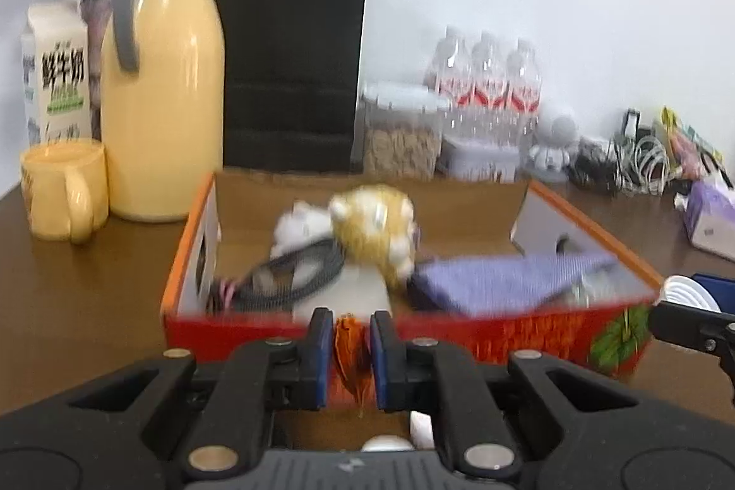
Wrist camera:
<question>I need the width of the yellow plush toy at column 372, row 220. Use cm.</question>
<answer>5.5</answer>
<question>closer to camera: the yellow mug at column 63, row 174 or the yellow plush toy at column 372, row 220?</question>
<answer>yellow plush toy</answer>
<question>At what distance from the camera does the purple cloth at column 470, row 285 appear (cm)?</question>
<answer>32.4</answer>
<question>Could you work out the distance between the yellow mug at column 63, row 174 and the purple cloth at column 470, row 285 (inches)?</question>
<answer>14.4</answer>
